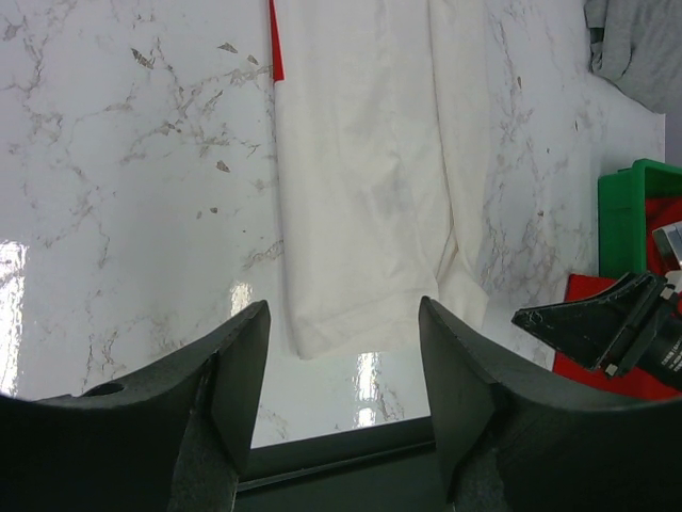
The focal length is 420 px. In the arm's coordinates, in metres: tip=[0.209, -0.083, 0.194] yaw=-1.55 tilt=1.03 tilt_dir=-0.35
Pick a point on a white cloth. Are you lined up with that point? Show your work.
White cloth: at (382, 202)
Where the gripper would land, going straight down: (212, 293)
Error right in the picture ≈ 0.155 m
Error up in the picture ≈ 0.083 m
Picture right, in the arm's axes = (cos(yaw), sin(yaw)) = (cos(-1.55), sin(-1.55)) = (0.021, -1.000)
Picture up, in the arm's axes = (-sin(yaw), cos(yaw)) = (1.000, 0.021)
Move = error right × picture right + error up × picture up = 0.155 × (0.021, -1.000) + 0.083 × (1.000, 0.021) = (0.086, -0.153) m
New position = tip + move = (0.209, -0.083) + (0.086, -0.153) = (0.295, -0.236) m
Distance to move = √(0.086² + (-0.153)²) = 0.176 m
Lined up (within 0.02 m)? 0.176 ≥ 0.02, so no
